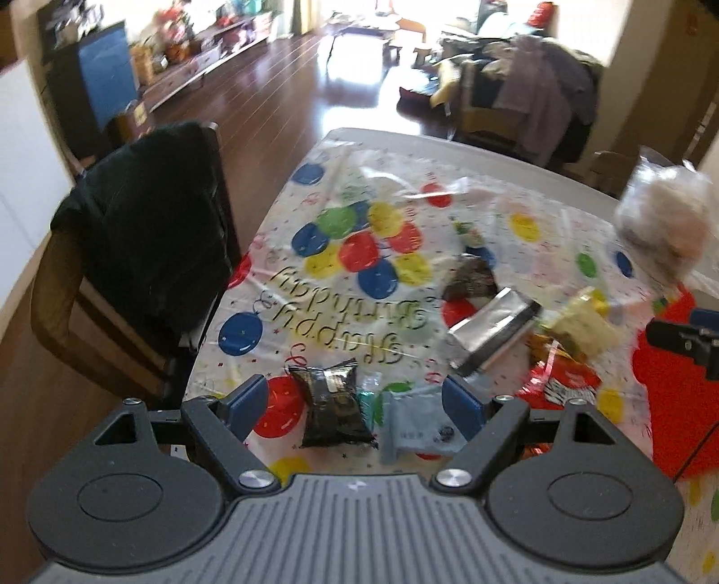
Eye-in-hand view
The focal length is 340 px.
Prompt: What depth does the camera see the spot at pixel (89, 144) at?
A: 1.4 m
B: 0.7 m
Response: A

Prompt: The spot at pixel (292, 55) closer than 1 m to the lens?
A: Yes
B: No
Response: B

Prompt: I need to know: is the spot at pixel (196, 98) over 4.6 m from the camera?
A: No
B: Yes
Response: A

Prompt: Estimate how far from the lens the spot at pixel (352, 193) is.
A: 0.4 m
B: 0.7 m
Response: A

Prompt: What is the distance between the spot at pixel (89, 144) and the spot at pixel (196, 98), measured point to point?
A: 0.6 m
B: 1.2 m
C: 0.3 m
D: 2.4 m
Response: B

